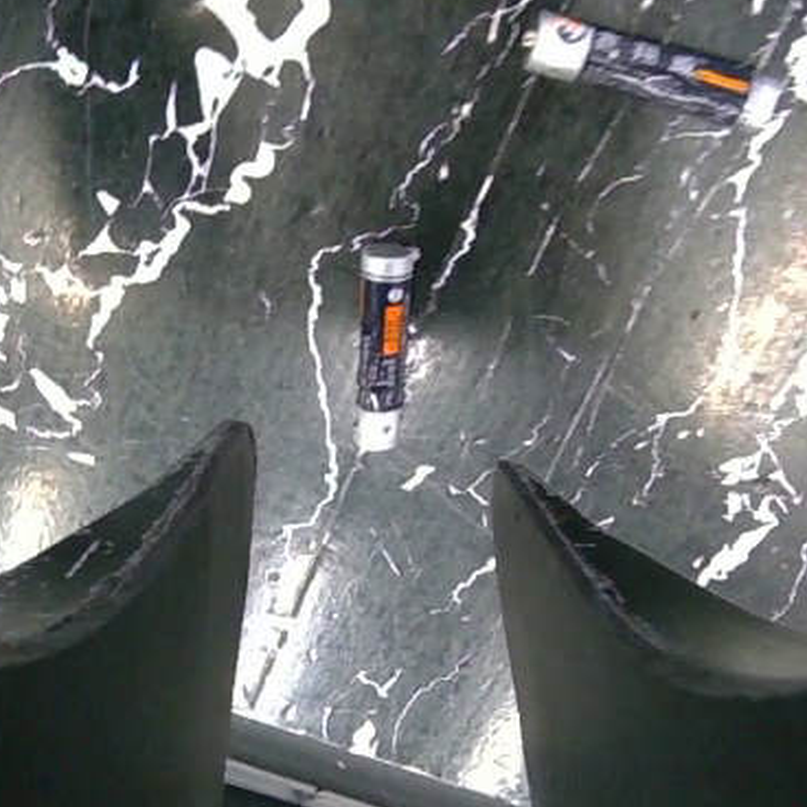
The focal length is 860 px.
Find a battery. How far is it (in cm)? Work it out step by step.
Pixel: (694, 82)
Endpoints: (524, 37), (774, 104)
Size in the image = sqrt((774 - 524)**2 + (104 - 37)**2) = 259 px
True size ~ 4.4 cm
Depth = focal length * true size / size in the image = 860 * 4.4 / 259 = 14.6 cm
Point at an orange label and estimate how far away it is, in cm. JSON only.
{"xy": [393, 345], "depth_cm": 16.9}
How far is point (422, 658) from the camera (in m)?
0.22
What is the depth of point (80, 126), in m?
0.16
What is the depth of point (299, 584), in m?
0.21
